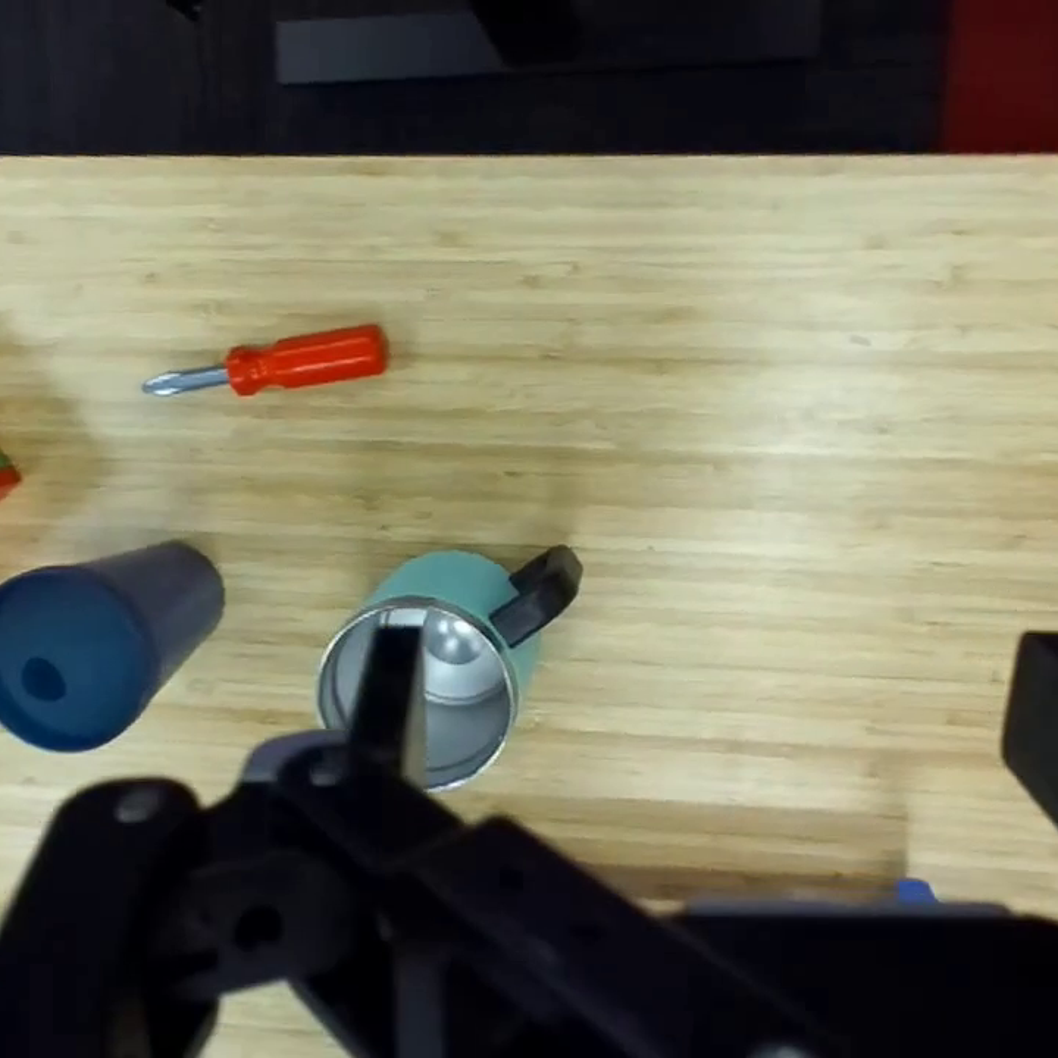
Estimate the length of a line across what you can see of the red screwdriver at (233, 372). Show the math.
Physical span: about 13.3 cm
Opposite edges: (143, 388), (386, 347)
Span in the image = sqrt((386 - 143)^2 + (388 - 347)^2) = 246 px
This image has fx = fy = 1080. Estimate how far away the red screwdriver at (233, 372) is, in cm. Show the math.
Depth = focal length * physical span / span in the image = 1080 * 13.3 / 246 = 58.4 cm
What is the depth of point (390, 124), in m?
1.342
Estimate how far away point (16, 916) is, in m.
0.093
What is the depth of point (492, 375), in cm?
55.2
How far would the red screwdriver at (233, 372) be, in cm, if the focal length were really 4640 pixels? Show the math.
Depth = focal length * physical span / span in the image = 4640 * 13.3 / 246 = 250.9 cm
